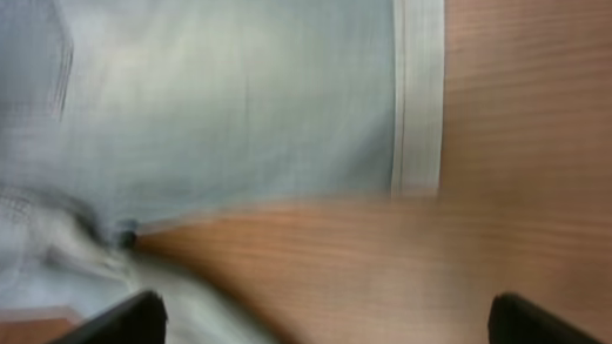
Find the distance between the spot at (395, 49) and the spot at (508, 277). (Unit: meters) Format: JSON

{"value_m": 0.19}

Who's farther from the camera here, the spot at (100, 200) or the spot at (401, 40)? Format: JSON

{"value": "spot at (100, 200)"}

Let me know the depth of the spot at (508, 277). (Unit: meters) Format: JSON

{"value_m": 0.28}

